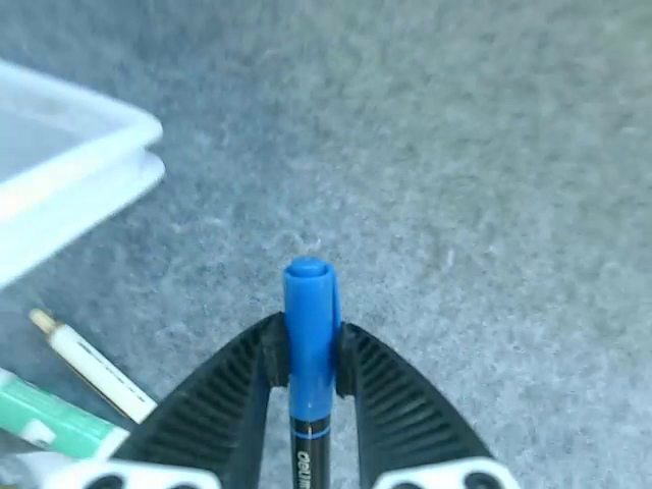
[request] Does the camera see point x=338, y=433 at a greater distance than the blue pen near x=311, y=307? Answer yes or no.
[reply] Yes
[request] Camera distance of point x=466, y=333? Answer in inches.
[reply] Roughly 8 in.
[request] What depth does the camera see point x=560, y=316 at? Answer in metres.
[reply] Point x=560, y=316 sits about 0.22 m away.
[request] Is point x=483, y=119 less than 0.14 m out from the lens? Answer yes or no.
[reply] No
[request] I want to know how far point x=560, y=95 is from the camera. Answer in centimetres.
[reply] Maybe 22 cm.
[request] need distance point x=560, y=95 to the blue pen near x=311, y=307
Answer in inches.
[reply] 7 in or so.
